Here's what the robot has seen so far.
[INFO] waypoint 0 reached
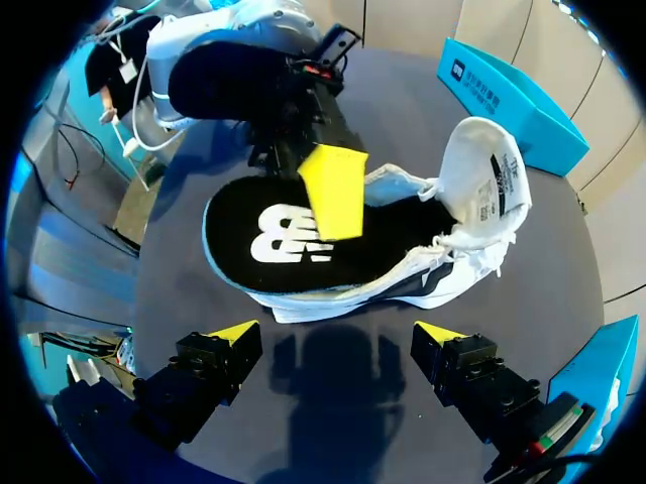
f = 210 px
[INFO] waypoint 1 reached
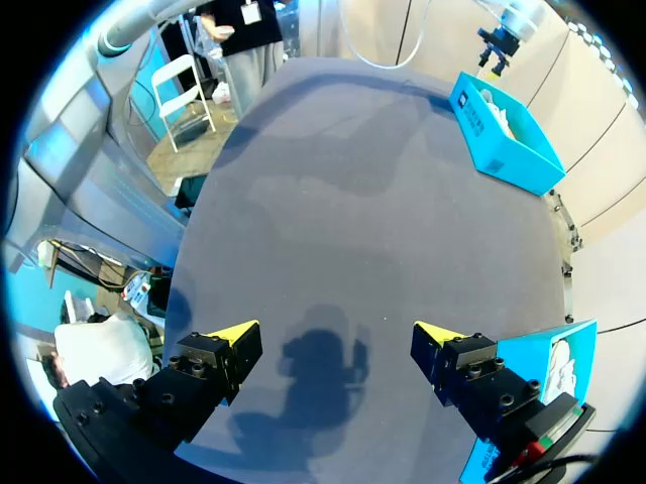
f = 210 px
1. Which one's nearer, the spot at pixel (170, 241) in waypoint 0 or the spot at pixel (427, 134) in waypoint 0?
the spot at pixel (170, 241) in waypoint 0
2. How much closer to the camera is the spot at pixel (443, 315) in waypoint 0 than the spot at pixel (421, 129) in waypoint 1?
26.8 centimetres
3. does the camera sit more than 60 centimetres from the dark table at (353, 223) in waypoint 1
no
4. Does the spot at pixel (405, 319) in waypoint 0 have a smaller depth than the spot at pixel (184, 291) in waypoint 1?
yes
